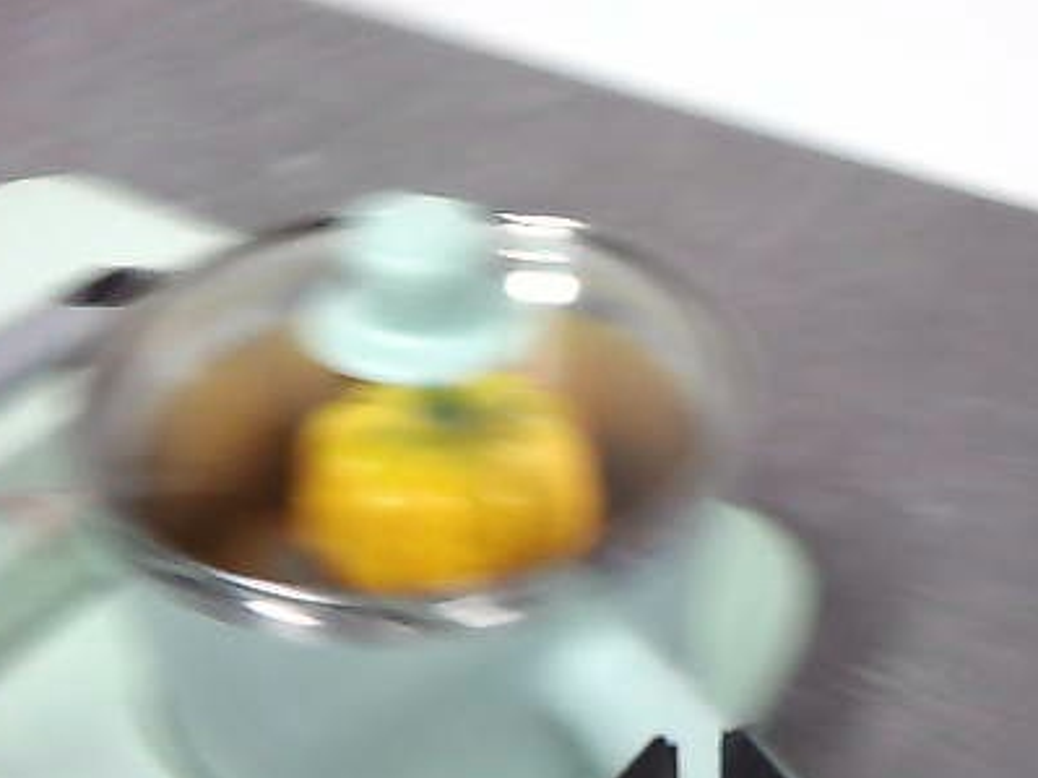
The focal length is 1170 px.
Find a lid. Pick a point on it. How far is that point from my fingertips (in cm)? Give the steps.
Where the fingertips would meet: at (703, 774), depth ~ 12.3 cm
Lid: at (409, 412), depth ~ 33.2 cm
Ahead = object depth - fingertip depth = 33.2 - 12.3 = 20.9 cm
Right of the fingertips ~ -8.2 cm
Down from the fingertips ~ -5.2 cm
Straight-line distance = sqrt(ahead**2 + right**2 + down**2) = sqrt(20.9**2 + (-8.2)**2 + (-5.2)**2) = 23.0 cm
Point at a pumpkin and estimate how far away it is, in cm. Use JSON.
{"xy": [427, 490], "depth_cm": 31.6}
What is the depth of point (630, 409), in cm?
33.1
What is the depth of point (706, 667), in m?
0.341
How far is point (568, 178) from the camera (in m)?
0.666
